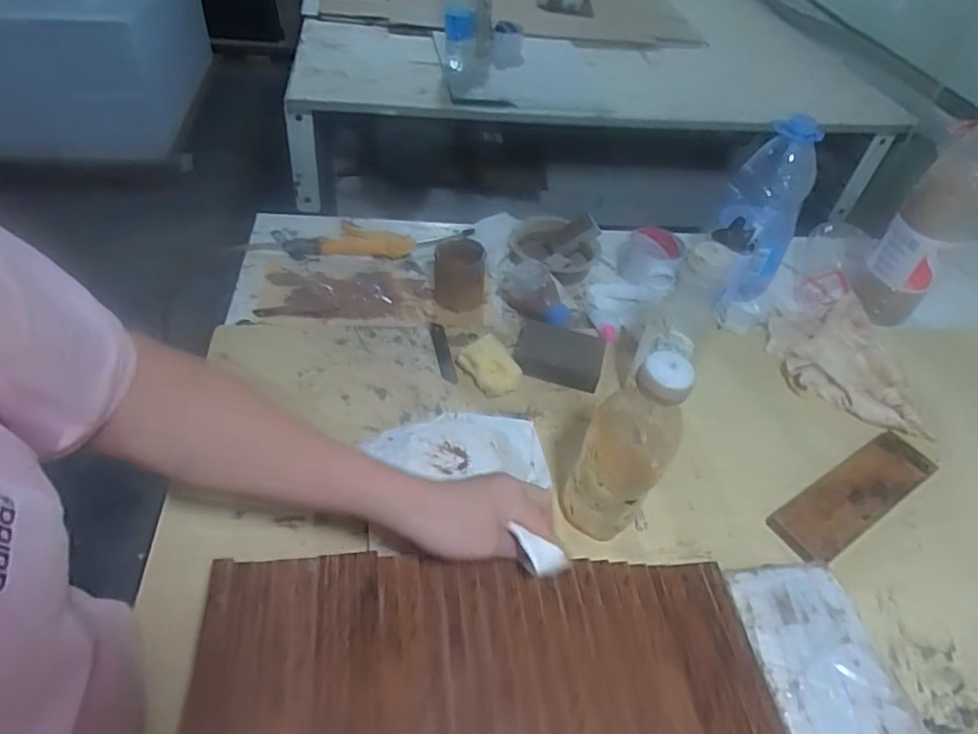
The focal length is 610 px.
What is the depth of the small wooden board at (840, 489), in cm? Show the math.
Edges: (788, 547), (909, 443)
Real size ~ 16.2 cm
Size in the image = sqrt((909 - 788)**2 + (547 - 443)**2) = 160 px
Depth = focal length * real size / size in the image = 610 * 16.2 / 160 = 61.8 cm
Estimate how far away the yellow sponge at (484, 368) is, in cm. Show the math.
Edges: (470, 343), (513, 391)
Real size ~ 7.2 cm
Size in the image = sqrt((513 - 470)**2 + (391 - 343)**2) = 64 px
Depth = focal length * real size / size in the image = 610 * 7.2 / 64 = 68.6 cm
